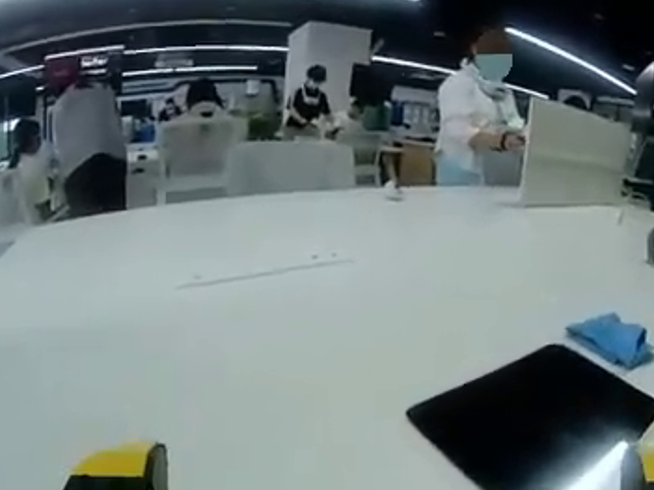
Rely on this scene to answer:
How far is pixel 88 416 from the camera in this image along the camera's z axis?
1.105 feet

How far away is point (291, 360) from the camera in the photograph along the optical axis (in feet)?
1.48

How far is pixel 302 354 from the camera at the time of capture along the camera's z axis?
1.509 feet

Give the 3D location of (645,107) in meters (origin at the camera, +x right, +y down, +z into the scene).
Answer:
(1.812, -0.916, 1.675)

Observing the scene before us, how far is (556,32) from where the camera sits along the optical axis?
3820 mm

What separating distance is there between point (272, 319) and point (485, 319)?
0.31 meters

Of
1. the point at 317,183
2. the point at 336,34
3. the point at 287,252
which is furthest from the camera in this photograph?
the point at 336,34

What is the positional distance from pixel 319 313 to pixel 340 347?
0.10 metres

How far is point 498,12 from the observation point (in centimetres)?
388.1

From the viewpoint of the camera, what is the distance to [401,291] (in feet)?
2.15

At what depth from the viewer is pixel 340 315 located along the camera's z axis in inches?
22.22

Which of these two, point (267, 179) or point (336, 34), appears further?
point (336, 34)

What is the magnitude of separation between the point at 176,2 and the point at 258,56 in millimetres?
1449

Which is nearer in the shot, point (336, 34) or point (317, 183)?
point (317, 183)

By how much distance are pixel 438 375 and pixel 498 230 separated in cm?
76.1

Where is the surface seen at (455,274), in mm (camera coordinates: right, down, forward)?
(247, 55, 734)

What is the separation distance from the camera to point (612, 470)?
23.3 centimetres

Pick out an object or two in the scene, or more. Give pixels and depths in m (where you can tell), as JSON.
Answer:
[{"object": "cloth", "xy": [612, 338], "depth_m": 0.427}, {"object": "smooth white table", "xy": [245, 394], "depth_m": 0.386}, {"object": "mirror", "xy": [533, 423]}]
